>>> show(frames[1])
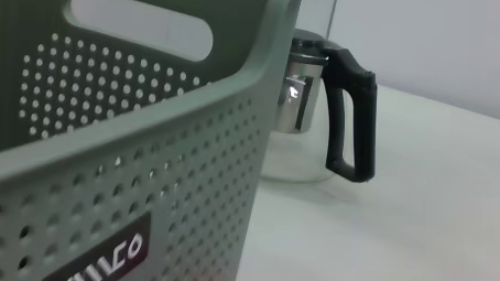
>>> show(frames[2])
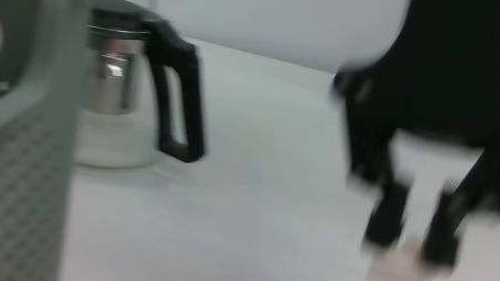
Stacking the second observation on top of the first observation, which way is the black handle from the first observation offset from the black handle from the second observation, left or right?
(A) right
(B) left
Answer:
A
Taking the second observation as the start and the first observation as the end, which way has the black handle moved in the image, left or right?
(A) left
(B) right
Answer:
B
